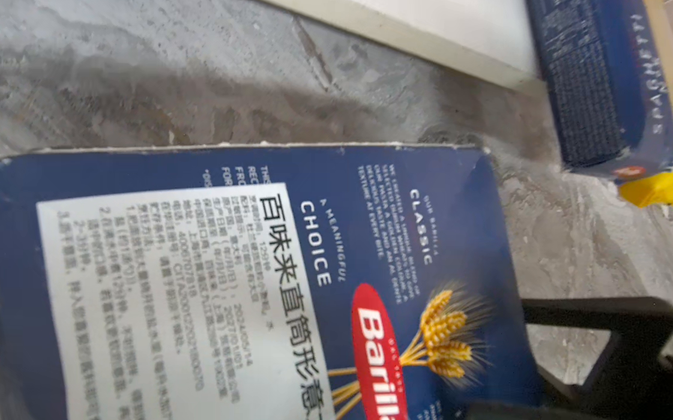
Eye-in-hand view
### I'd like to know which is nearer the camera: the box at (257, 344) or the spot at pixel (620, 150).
the box at (257, 344)

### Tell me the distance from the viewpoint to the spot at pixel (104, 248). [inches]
about 3.1 inches

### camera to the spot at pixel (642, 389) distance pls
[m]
about 0.187 meters

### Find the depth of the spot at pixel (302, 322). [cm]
about 11.0 centimeters

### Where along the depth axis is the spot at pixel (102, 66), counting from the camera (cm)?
about 17.0 centimeters

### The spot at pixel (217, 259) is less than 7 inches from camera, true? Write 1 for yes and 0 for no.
1

